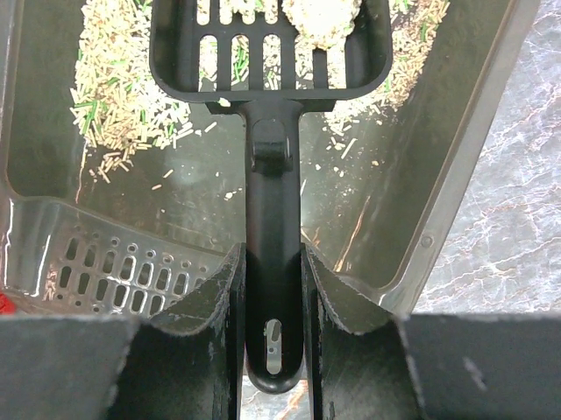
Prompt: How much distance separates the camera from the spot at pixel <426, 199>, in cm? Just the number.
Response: 18.2

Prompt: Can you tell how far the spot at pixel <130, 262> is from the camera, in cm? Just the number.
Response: 18.7

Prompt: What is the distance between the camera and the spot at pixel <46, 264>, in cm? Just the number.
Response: 17.9

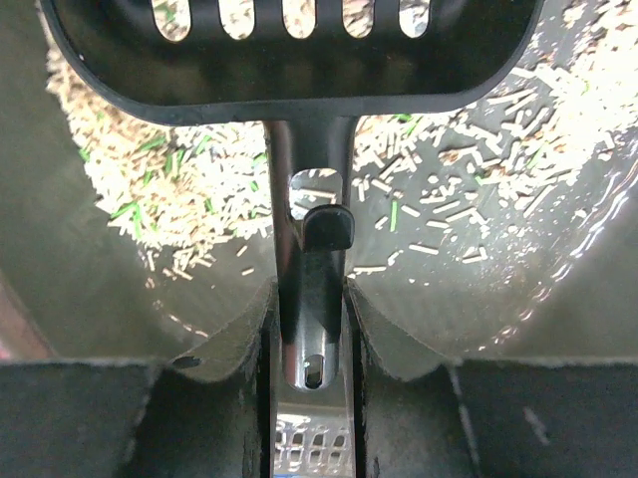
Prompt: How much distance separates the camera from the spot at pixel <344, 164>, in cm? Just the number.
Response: 9.3

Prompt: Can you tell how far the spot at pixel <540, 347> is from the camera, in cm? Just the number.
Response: 21.1

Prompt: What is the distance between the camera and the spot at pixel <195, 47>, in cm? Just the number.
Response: 8.9

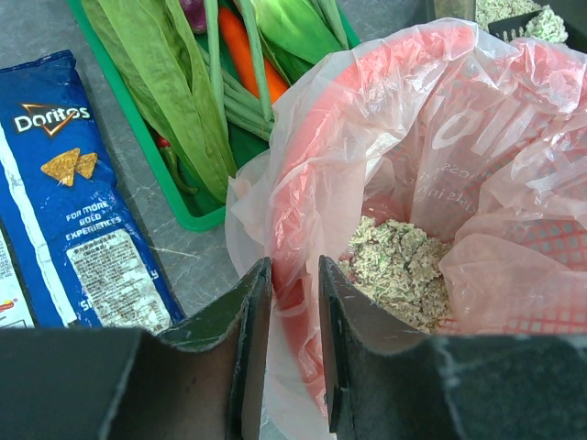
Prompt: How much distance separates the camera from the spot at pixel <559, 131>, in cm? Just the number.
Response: 23.1

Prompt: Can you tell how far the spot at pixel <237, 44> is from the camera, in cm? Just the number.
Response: 37.5

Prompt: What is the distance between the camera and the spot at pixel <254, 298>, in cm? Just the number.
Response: 10.1

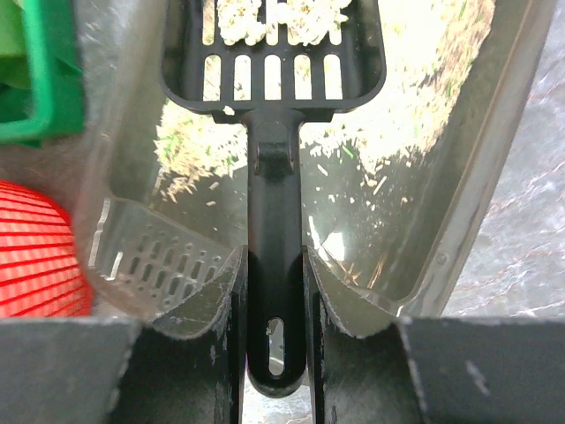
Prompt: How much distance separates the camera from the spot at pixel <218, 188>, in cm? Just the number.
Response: 29.6

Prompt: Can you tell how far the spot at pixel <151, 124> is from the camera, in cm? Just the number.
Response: 28.4

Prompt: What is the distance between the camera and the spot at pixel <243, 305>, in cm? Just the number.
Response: 10.9

